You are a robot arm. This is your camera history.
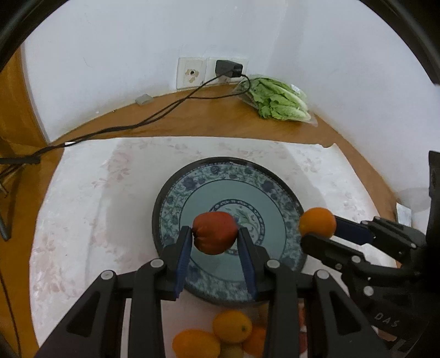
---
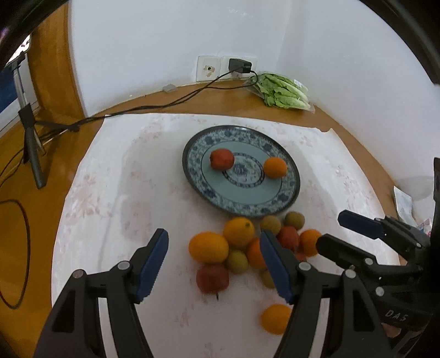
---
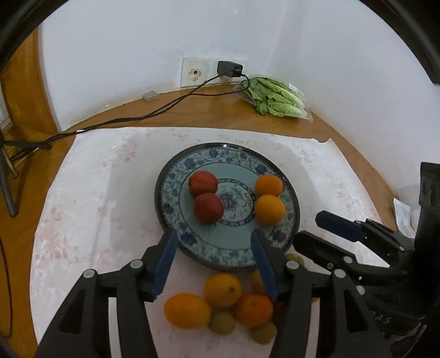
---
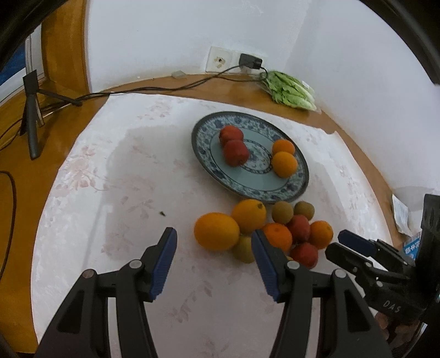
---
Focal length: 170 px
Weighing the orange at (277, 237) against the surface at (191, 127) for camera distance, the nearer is the orange at (277, 237).
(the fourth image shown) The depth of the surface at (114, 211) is 144 mm.
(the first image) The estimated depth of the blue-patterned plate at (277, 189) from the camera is 210 mm.
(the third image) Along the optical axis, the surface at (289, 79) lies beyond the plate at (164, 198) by 336 mm.
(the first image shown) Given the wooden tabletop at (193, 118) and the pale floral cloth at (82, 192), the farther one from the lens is the wooden tabletop.
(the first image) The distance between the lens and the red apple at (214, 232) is 106 mm.
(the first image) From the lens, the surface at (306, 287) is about 61 mm away.
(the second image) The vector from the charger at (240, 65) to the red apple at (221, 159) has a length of 397 mm.
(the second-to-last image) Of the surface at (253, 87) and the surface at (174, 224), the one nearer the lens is the surface at (174, 224).
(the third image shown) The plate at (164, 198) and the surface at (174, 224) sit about 31 mm from each other.
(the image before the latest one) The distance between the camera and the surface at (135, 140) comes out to 243 mm.
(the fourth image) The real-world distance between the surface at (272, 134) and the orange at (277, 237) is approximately 191 mm.
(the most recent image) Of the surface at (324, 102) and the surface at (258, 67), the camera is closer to the surface at (258, 67).
